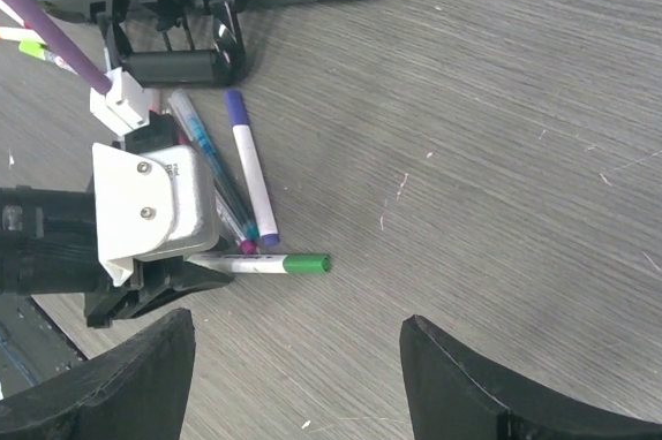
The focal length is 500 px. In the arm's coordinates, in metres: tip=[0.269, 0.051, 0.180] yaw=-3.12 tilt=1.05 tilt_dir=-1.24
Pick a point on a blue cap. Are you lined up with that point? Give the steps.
Blue cap: at (234, 98)
Going straight down, the gripper lands at: (432, 318)
Error right in the image ≈ -0.139 m
Error up in the image ≈ 0.163 m
Image right, in the arm's axes = (cos(yaw), sin(yaw)) = (cos(-3.12), sin(-3.12)) = (-1.000, -0.022)
Image up, in the arm's axes = (-sin(yaw), cos(yaw)) = (0.022, -1.000)
Move = error right * image right + error up * image up = -0.139 * (-1.000, -0.022) + 0.163 * (0.022, -1.000) = (0.143, -0.160) m
Goal = tip + move = (0.269, 0.051) + (0.143, -0.160) = (0.412, -0.109) m
Distance to move = sqrt(0.143^2 + (-0.160)^2) = 0.215 m
Lined up (within 0.02 m)? 0.215 >= 0.02, so no
